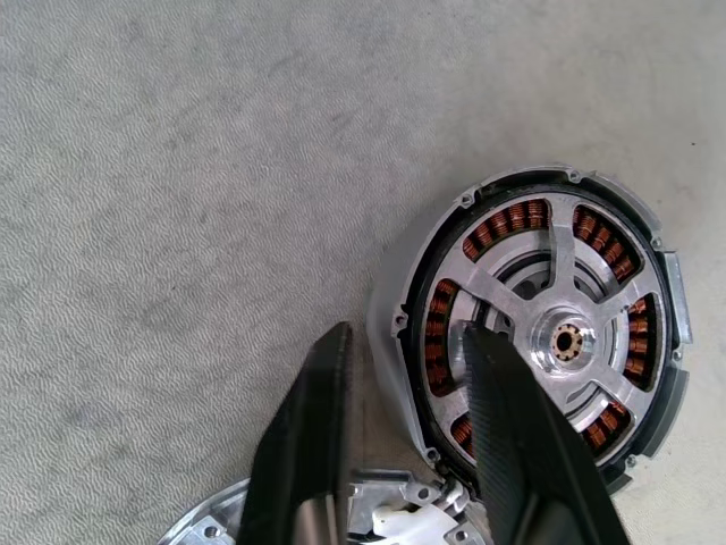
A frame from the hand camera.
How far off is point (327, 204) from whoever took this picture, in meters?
0.127 meters
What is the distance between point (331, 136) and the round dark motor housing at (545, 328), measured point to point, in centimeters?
7.7 centimeters
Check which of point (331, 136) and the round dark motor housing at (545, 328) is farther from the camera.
Point (331, 136)
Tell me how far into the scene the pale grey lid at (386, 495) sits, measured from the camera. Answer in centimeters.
9.7 centimeters
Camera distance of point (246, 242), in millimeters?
120 millimeters
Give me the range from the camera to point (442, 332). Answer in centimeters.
10.2 centimeters
